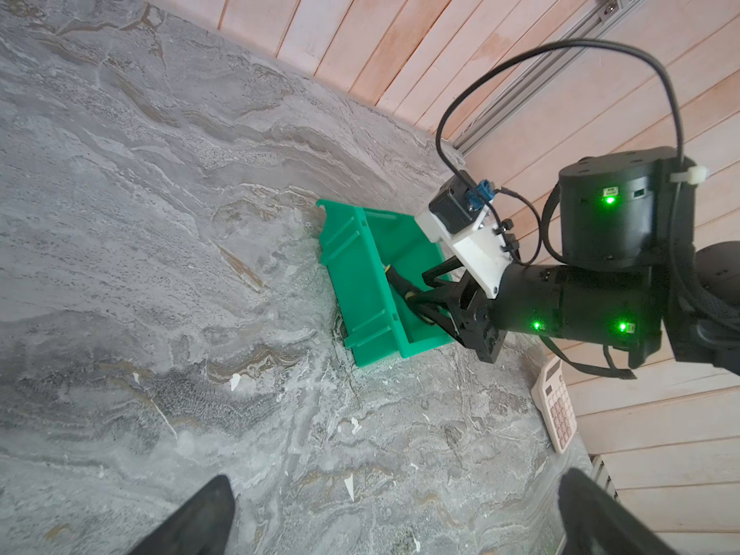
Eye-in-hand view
Before grasping the bin @ x=363, y=284, should you move the gripper right?
[1] No
[2] Yes
1
How much further along its pointing direction must the tool tip go to reach the level of the bin @ x=363, y=284?
[1] 29.3 inches
[2] 9.2 inches
[3] 16.4 inches
[4] 5.1 inches
2
How far is the screwdriver @ x=401, y=287 beyond where the jaws currently end, along the gripper axis?
[1] 10.3 inches
[2] 19.1 inches
1
My fingers vs the screwdriver @ x=401, y=287: how far apart, left to right?
0.3 inches to the right
